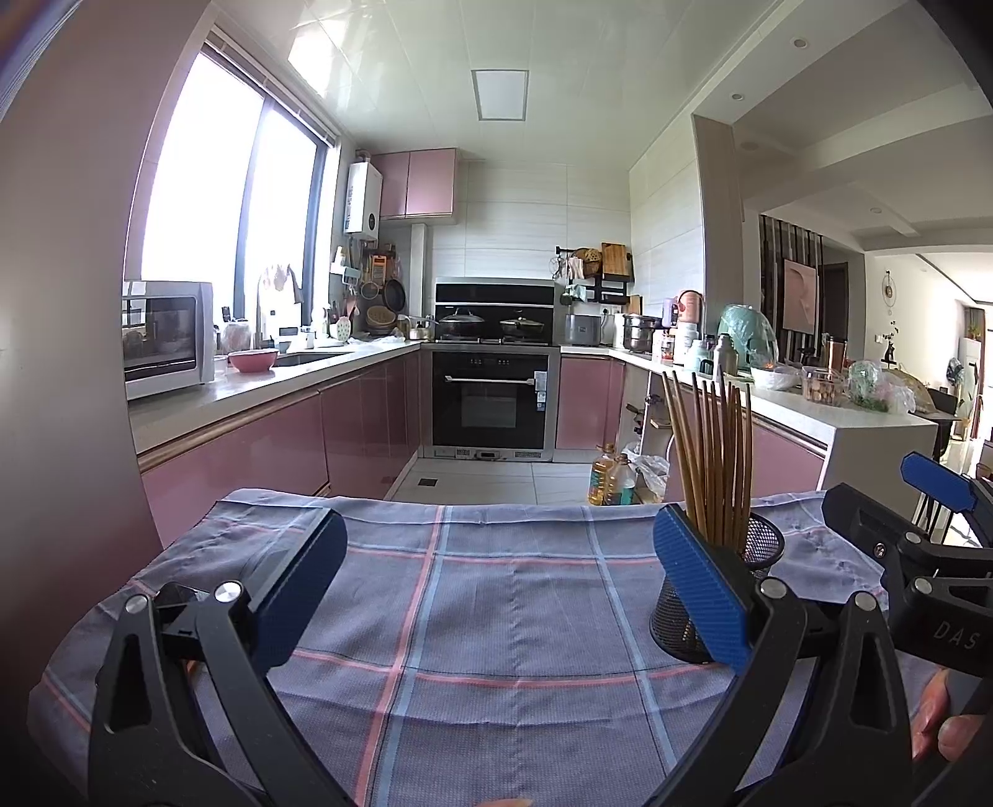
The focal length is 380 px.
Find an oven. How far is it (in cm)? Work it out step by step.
Location: (491, 401)
Endpoints: (427, 399), (556, 404)
Apparent size = sqrt((556 - 427)**2 + (404 - 399)**2) = 129 px
True size ~ 84.9 cm
Distance = focal length * true size / apparent size = 380 * 84.9 / 129 = 250.1 cm
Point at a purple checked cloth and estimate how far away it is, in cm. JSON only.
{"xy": [477, 653], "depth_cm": 23.2}
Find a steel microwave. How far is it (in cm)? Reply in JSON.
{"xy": [180, 348], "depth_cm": 62.7}
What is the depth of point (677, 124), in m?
1.644
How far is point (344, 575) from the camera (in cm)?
30.7
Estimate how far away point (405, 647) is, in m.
0.231
